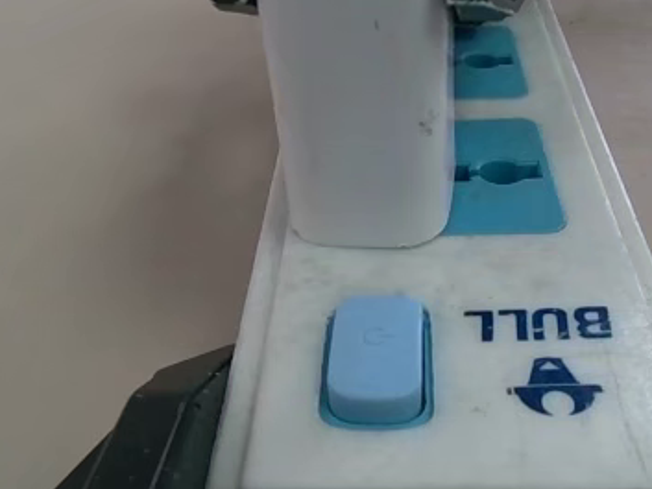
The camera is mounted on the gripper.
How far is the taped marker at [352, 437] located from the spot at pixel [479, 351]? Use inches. I'd need a view that shows the taped marker, and this one doesn't.
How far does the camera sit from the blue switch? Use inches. Looks like 3.3 in.
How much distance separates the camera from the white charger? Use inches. 3.4 in or so.
